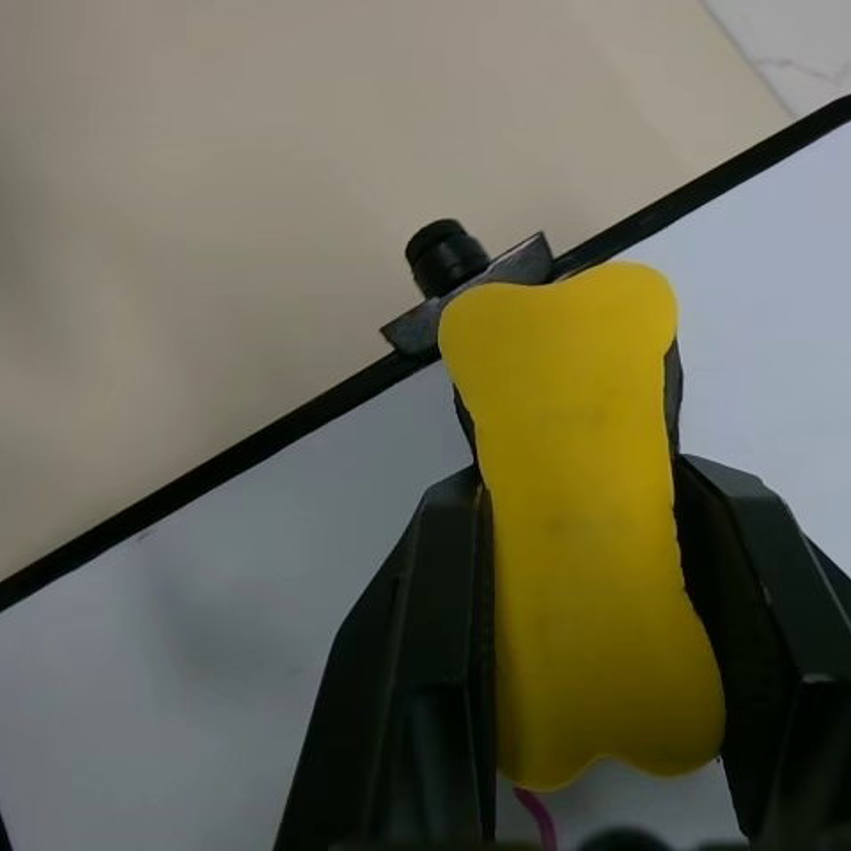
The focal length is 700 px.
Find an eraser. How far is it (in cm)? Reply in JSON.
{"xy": [584, 552], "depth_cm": 8.1}
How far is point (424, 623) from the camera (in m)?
0.065
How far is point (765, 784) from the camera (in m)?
0.065
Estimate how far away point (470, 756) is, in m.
0.064
